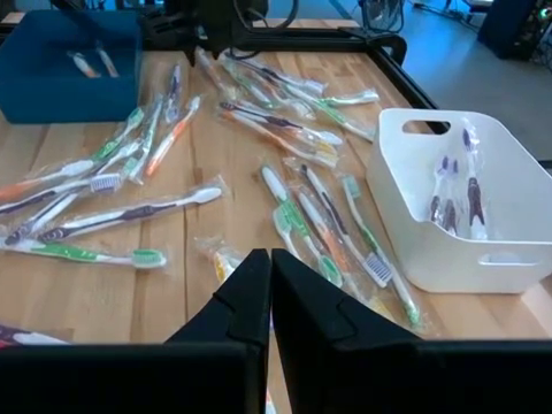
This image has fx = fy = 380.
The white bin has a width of 0.212 m.
